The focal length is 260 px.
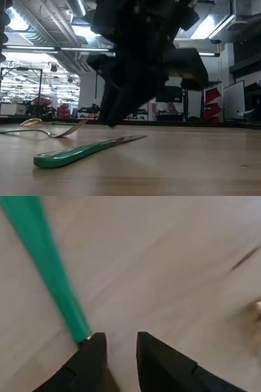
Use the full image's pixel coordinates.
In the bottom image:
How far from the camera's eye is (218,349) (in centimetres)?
15.3

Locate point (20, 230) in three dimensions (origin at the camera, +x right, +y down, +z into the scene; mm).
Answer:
(-56, -32, 128)

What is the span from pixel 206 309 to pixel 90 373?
101 mm

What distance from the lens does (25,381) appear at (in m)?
0.120

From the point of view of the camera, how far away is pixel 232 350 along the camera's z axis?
15.5 cm

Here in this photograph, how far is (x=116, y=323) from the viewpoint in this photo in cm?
13.8

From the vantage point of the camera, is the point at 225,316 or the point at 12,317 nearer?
the point at 12,317

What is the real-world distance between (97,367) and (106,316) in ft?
0.215

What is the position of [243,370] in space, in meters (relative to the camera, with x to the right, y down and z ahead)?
(0.063, 0.043, 0.155)

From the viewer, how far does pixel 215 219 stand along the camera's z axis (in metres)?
0.163

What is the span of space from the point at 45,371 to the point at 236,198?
14.9 centimetres

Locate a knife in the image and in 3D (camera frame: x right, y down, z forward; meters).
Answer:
[39,246], at (-0.046, -0.024, 0.128)

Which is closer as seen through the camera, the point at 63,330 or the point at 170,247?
the point at 63,330

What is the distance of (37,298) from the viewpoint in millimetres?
125

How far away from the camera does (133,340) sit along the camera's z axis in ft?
0.456

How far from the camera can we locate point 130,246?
14.6cm

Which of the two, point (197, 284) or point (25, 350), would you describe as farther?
point (197, 284)
